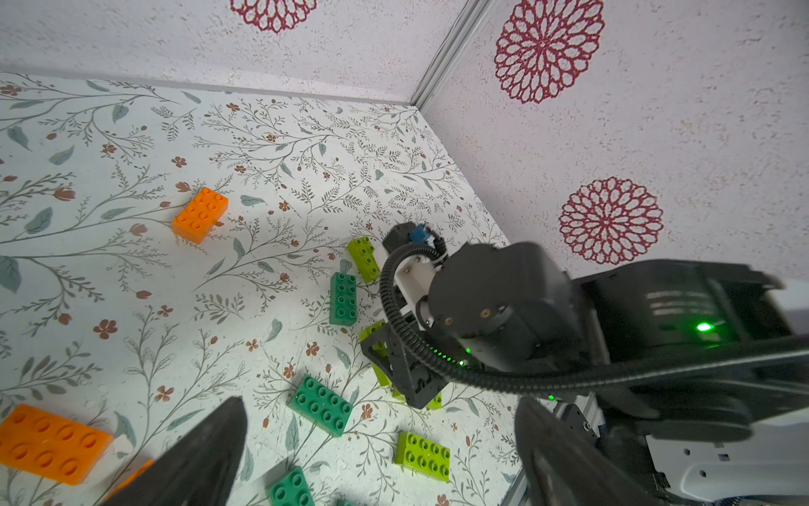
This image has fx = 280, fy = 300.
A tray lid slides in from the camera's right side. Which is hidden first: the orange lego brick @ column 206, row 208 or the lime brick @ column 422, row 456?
the lime brick
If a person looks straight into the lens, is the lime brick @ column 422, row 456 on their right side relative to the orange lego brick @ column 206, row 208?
no
